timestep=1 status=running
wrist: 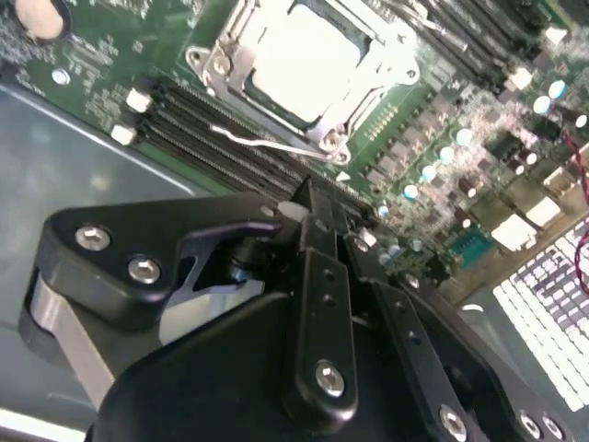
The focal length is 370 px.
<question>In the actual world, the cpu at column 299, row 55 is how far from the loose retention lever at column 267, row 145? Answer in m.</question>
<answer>~0.052 m</answer>
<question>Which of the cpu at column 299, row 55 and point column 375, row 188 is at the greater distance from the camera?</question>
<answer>Point column 375, row 188</answer>
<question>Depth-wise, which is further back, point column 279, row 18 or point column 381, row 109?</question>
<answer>Point column 381, row 109</answer>
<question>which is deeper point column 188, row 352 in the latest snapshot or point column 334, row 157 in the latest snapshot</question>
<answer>Point column 334, row 157 in the latest snapshot</answer>
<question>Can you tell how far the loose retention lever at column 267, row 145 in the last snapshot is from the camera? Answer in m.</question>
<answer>~0.207 m</answer>
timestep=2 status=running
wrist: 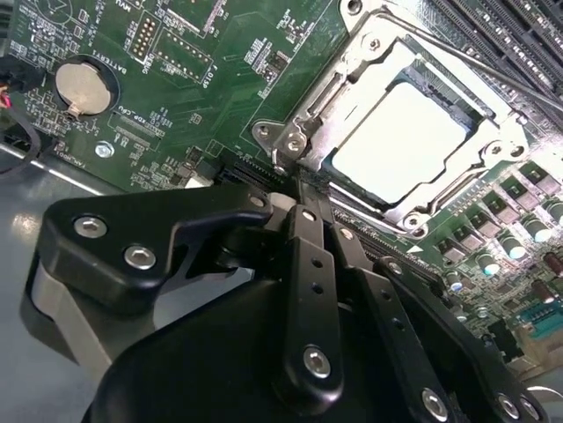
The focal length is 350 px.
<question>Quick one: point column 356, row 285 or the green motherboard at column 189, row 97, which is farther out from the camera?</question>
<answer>The green motherboard at column 189, row 97</answer>
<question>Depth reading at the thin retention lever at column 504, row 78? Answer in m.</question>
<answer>~0.132 m</answer>
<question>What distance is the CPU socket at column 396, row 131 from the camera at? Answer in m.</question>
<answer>~0.138 m</answer>
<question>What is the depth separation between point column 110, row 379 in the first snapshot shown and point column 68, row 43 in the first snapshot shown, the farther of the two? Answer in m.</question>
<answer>~0.115 m</answer>
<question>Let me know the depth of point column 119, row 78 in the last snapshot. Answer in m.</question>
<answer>~0.135 m</answer>
